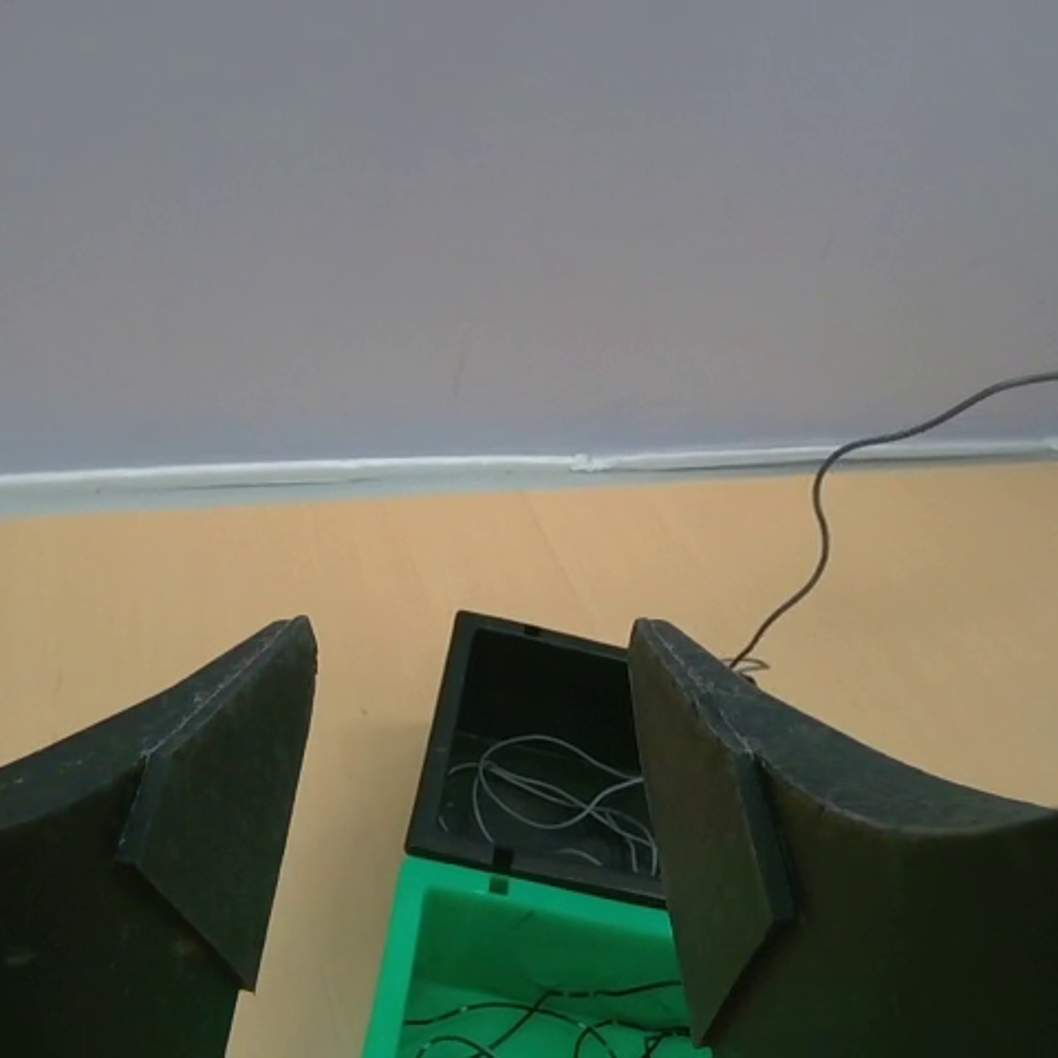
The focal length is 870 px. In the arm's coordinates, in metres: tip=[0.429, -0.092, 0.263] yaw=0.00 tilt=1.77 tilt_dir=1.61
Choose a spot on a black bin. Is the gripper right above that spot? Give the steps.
Black bin: at (530, 792)
Where the gripper would land: (371, 1027)
Gap right in the picture ~ 0.066 m
Gap up in the picture ~ 0.134 m
Picture right, in the arm's axes = (cos(yaw), sin(yaw)) = (cos(0.00), sin(0.00)) = (1.000, 0.000)
Picture up, in the arm's axes = (-sin(yaw), cos(yaw)) = (0.000, 1.000)
Move = gap right * picture right + gap up * picture up = 0.066 * (1.000, 0.000) + 0.134 * (0.000, 1.000) = (0.066, 0.134) m
Goal = tip + move = (0.429, -0.092) + (0.066, 0.134) = (0.495, 0.042) m
Length of the move = sqrt(0.066**2 + 0.134**2) = 0.149 m
Lined up (within 0.02 m)? 0.149 >= 0.02, so no
